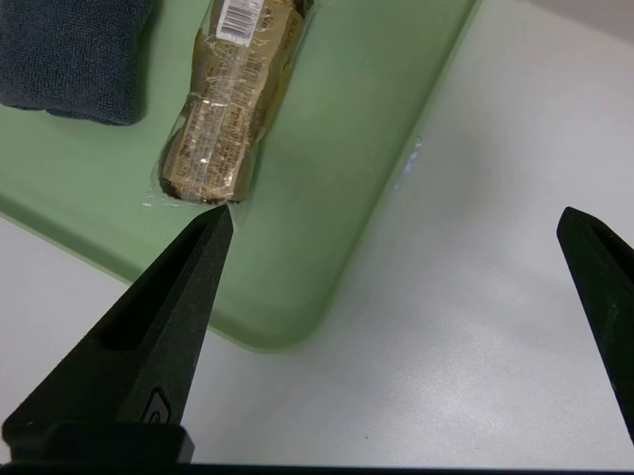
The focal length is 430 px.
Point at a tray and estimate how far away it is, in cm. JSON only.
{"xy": [339, 165], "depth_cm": 23.1}
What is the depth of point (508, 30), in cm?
22.2
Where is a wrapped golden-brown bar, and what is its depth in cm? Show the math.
Position in the image: (224, 112)
Edges: (190, 83), (277, 111)
Span in the image = sqrt((277 - 190)**2 + (111 - 83)**2) = 91 px
Actual span ~ 4.3 cm
Depth = focal length * actual span / span in the image = 430 * 4.3 / 91 = 20.3 cm
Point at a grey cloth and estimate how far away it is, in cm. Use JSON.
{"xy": [69, 59], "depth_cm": 19.9}
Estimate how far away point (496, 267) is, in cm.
22.4
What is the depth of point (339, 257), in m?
0.23
